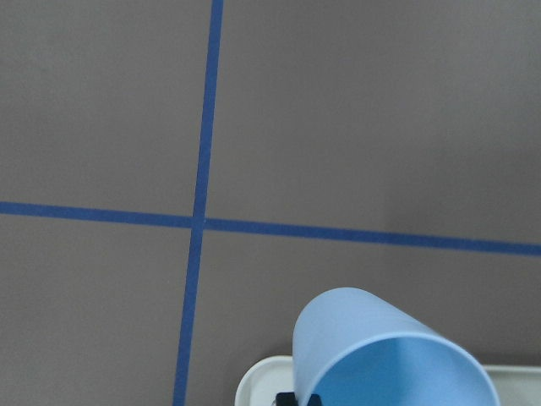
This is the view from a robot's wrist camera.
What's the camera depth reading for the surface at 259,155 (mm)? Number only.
334
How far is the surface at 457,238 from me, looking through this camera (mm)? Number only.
332
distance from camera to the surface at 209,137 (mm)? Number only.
333
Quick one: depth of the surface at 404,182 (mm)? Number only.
335
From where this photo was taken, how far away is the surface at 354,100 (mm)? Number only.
340
